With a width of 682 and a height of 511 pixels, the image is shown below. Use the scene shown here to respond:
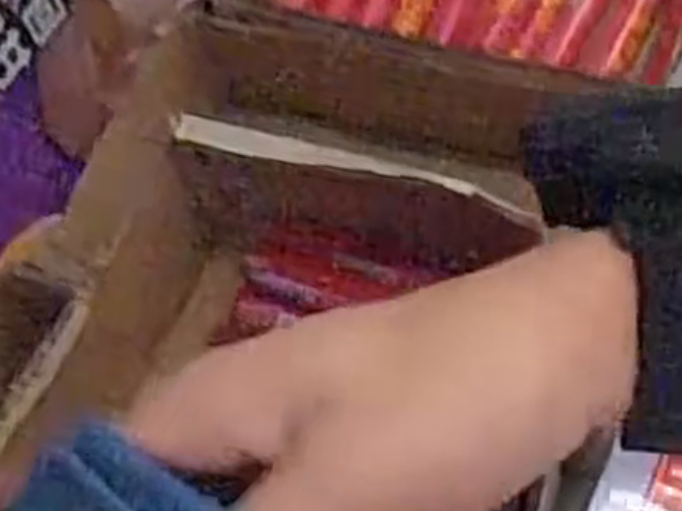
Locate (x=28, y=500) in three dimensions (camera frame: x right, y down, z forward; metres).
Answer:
(-0.067, 0.054, 0.274)

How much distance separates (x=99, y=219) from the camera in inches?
29.51

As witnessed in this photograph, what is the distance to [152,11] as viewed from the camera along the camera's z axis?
0.797m

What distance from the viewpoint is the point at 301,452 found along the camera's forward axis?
0.839 feet

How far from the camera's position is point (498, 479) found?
0.271 m

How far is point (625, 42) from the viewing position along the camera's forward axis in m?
0.830

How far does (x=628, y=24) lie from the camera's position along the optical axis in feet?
2.754

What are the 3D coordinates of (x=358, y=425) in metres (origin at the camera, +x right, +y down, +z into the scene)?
(0.005, 0.037, 0.258)

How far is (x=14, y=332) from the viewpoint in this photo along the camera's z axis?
0.720 metres

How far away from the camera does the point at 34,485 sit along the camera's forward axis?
10.82 inches

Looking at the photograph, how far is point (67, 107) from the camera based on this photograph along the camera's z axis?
0.741 meters

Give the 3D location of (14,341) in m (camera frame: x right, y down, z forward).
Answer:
(-0.186, 0.049, 0.718)
